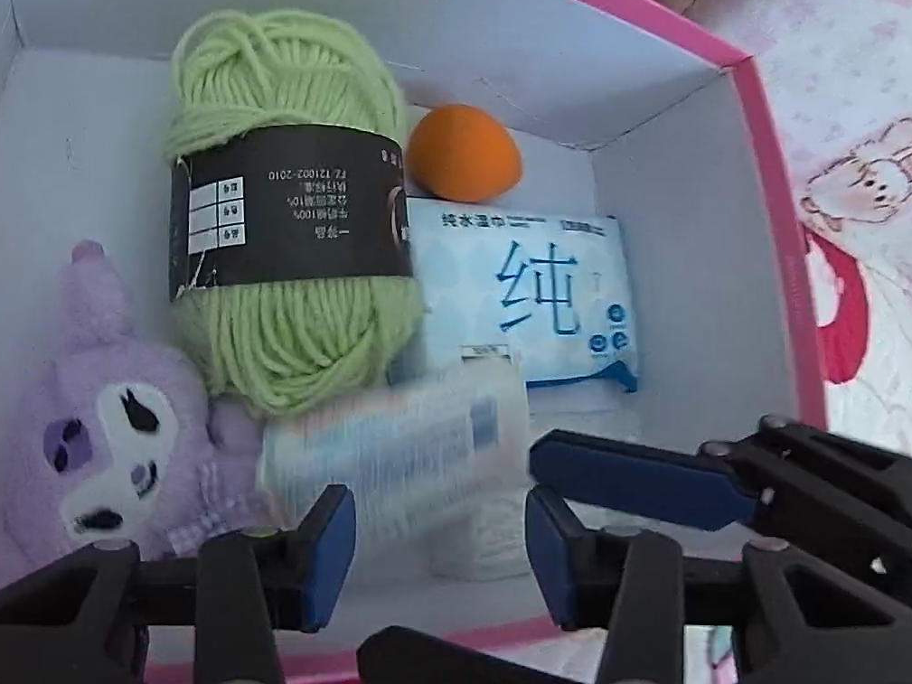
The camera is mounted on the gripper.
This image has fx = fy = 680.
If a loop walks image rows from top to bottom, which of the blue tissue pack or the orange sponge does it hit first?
the orange sponge

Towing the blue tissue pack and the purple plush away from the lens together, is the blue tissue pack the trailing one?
no

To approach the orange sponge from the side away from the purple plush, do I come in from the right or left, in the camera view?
right

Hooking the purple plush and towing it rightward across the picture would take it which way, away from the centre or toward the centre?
toward the centre

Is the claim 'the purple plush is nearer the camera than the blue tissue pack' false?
no

